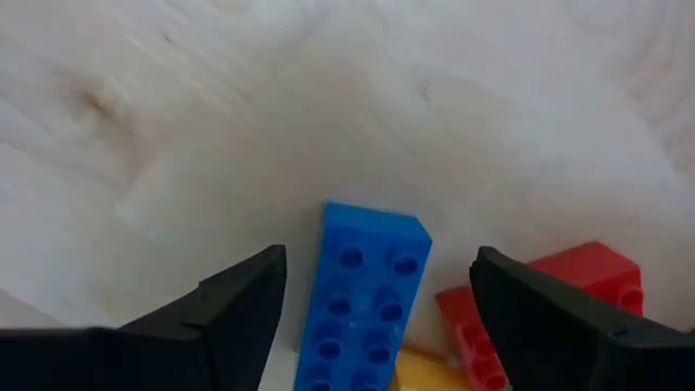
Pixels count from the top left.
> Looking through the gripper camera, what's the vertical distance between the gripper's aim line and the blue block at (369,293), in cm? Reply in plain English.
To line the gripper up with the blue block at (369,293) in its own frame, it must move 0.9 centimetres down.
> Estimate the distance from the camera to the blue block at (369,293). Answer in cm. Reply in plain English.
The depth of the blue block at (369,293) is 10.7 centimetres.
